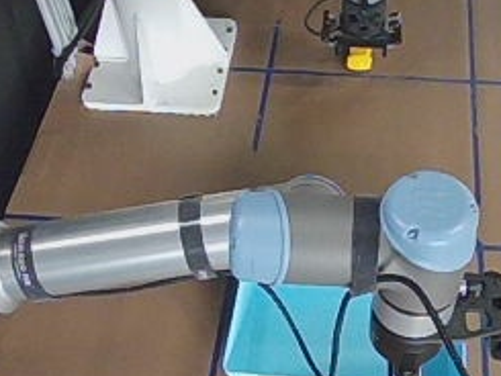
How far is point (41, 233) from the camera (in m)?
0.722
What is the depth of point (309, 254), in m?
0.584
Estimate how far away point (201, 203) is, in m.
0.722
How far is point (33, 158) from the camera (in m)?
1.349
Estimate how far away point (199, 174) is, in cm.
132.8
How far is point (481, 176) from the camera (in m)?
1.330
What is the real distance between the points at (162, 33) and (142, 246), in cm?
77.3
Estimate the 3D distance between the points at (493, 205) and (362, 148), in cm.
25.7
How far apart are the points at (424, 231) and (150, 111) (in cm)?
98.3
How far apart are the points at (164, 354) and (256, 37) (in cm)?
73.4
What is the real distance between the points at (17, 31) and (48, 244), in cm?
93.7
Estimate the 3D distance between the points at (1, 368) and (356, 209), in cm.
76.0
